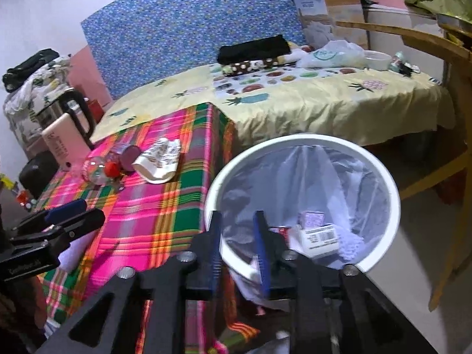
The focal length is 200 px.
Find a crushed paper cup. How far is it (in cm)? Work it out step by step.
Pixel: (156, 165)
Edges: (142, 178), (180, 145)
Apparent size = sqrt((180 - 142)^2 + (178 - 145)^2) = 50 px
Physical size ≈ 8.4 cm
Distance = focal length * physical size / apparent size = 200 * 8.4 / 50 = 33.6 cm
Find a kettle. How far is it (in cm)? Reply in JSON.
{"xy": [64, 134], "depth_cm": 42.4}
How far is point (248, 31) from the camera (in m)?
1.18
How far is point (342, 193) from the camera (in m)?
0.30
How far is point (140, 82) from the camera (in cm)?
135.8
